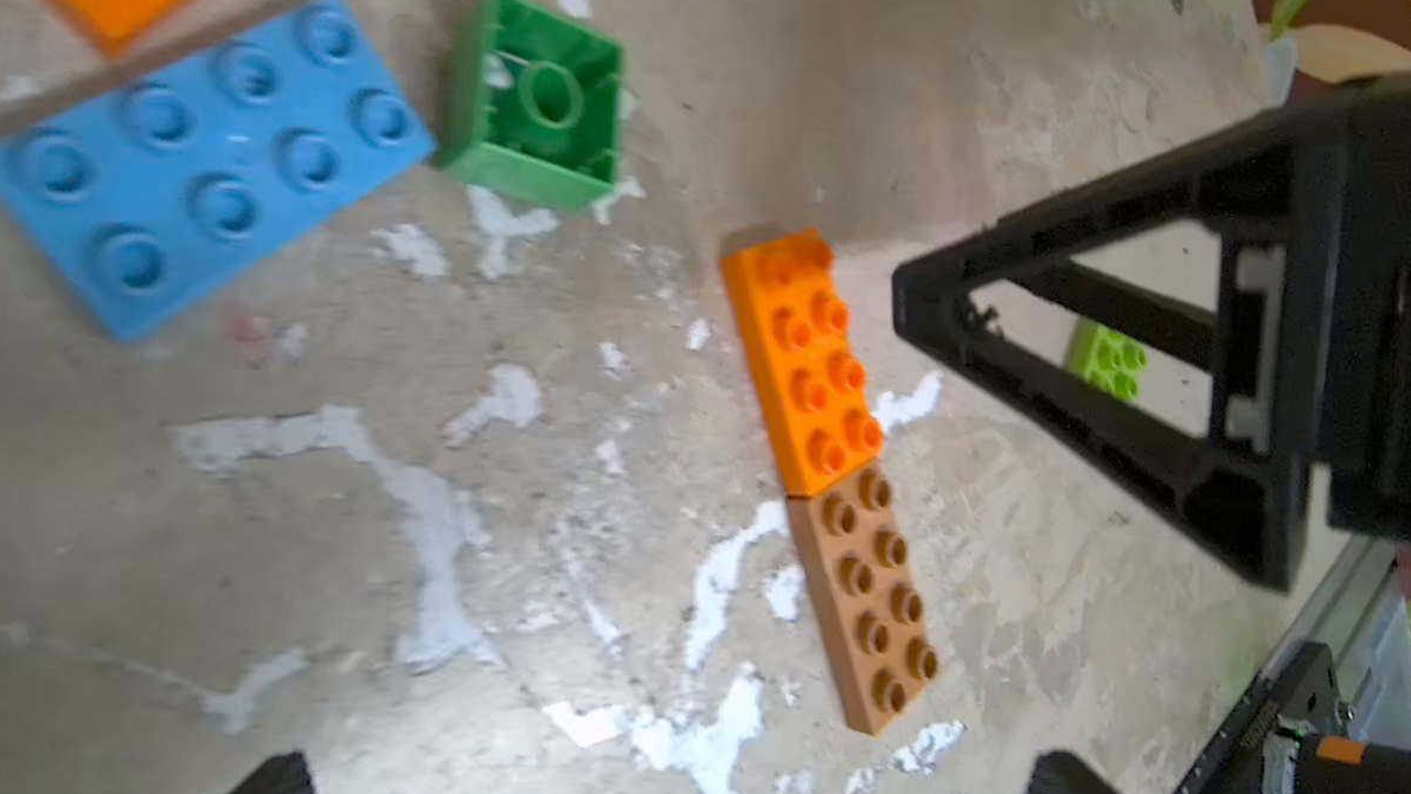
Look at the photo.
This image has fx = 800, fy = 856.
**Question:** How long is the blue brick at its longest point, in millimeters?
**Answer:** 63 mm.

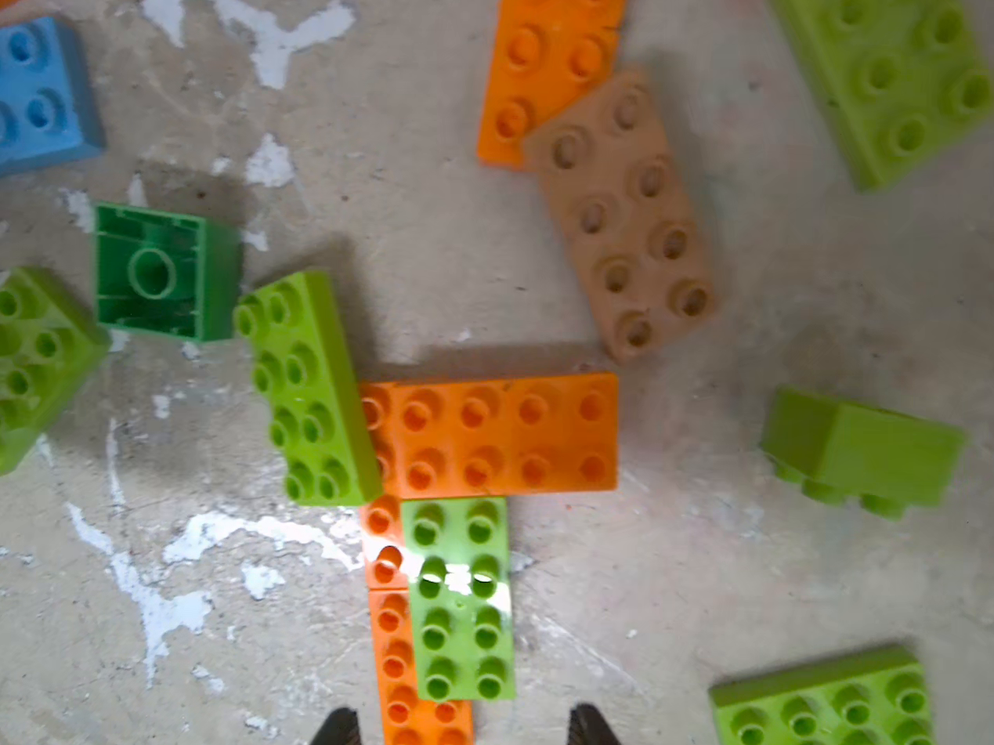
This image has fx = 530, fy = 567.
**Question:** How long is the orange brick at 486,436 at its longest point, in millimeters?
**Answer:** 72 mm.

